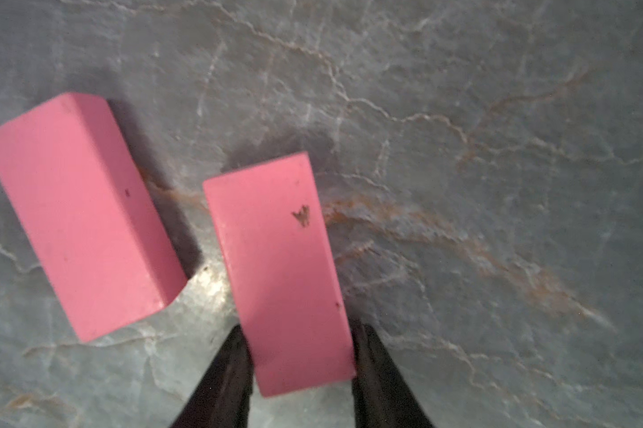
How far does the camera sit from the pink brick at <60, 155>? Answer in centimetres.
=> about 7.8 centimetres
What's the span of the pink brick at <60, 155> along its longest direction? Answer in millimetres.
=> about 58 millimetres
